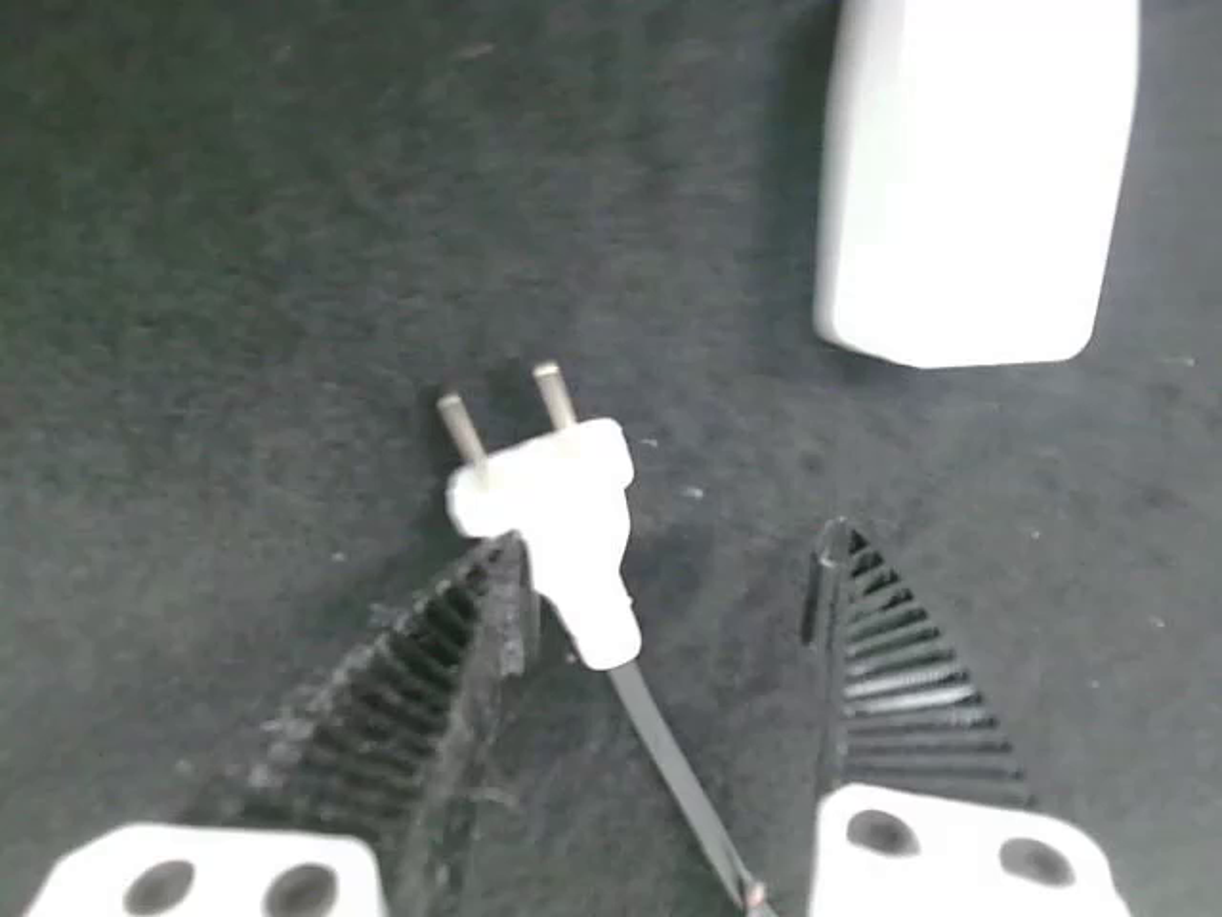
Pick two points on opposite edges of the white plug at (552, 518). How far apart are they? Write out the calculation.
Real span ≈ 2.4 cm
Endpoints: (455, 526), (626, 512)
Span in pixels = √((626 − 455)² + (526 − 512)²) = 172 px
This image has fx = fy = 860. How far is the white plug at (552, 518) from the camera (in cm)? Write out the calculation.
Distance = focal length × real span / span in pixels = 860 × 2.4 / 172 = 12.0 cm
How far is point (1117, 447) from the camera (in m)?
0.16
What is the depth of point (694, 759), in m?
0.15
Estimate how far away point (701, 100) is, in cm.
11.0
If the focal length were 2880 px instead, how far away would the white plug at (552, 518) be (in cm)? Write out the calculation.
Distance = focal length × real span / span in pixels = 2880 × 2.4 / 172 = 40.2 cm
